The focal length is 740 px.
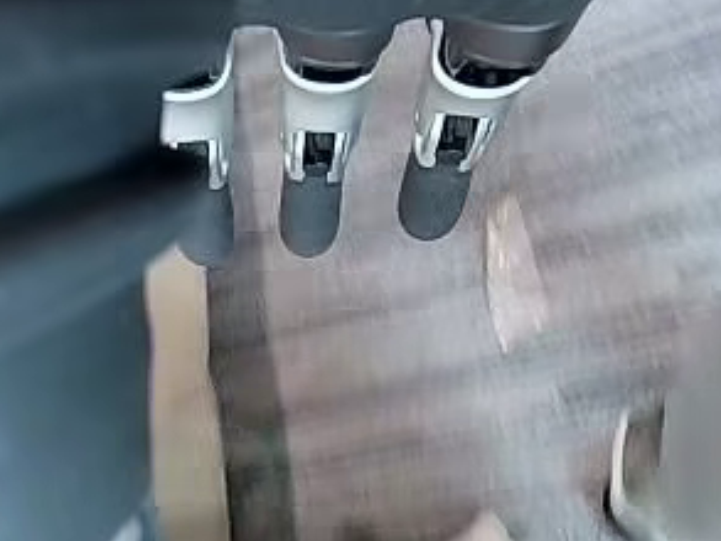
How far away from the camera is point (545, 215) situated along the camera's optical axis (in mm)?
553

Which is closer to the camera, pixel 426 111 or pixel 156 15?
pixel 156 15

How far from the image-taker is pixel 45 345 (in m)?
0.057

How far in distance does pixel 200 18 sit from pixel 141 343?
3.0 centimetres

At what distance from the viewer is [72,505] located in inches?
2.47

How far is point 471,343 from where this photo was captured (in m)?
0.541

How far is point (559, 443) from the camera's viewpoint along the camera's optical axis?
1.665ft

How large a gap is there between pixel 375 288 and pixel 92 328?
514 mm

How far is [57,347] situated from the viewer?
0.189ft

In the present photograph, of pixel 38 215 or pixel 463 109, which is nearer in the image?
pixel 38 215

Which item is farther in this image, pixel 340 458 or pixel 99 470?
pixel 340 458

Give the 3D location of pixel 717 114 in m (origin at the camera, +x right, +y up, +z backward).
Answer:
(0.235, 0.104, -0.541)

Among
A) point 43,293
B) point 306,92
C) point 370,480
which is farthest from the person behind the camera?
point 370,480

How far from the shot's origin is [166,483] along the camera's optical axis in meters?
0.488

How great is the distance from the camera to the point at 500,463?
1.684 ft

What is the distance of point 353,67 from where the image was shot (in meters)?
0.135

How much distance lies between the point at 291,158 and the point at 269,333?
436 mm

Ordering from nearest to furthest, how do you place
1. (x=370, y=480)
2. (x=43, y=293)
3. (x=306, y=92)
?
(x=43, y=293) → (x=306, y=92) → (x=370, y=480)

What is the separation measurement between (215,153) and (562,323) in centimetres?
42.5

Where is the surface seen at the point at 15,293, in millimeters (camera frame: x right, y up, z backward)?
(-25, -2, -51)

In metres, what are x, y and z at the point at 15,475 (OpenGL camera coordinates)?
(-0.029, -0.017, -0.058)

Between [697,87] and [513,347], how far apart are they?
8.56 inches
